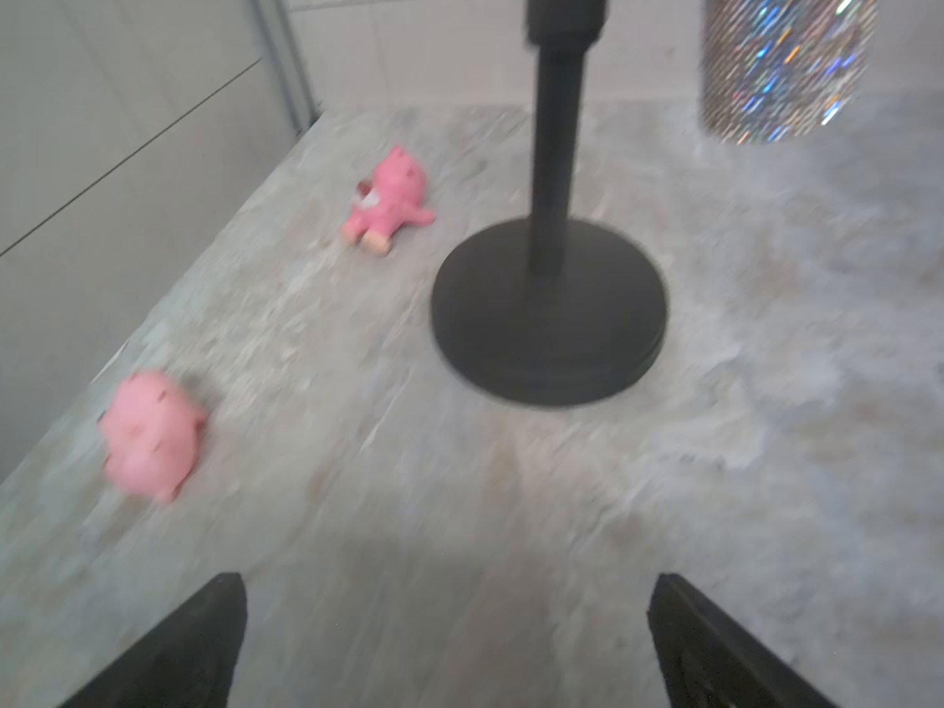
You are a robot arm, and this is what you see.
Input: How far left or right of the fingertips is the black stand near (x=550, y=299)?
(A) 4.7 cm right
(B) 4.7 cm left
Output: (A) 4.7 cm right
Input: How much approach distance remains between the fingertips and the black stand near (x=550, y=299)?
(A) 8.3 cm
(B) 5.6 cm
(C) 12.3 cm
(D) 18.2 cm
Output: (C) 12.3 cm
